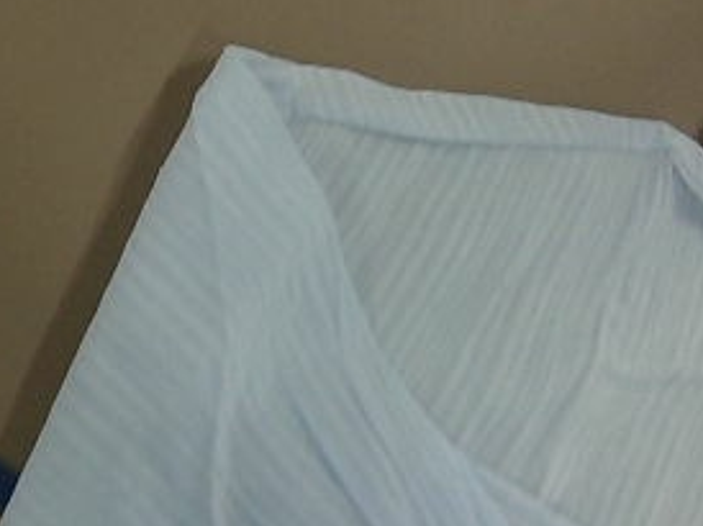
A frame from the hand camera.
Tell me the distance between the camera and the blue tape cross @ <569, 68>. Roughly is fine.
Blue tape cross not found
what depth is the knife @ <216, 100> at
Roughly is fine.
No knife in this image
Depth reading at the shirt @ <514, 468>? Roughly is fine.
14 inches
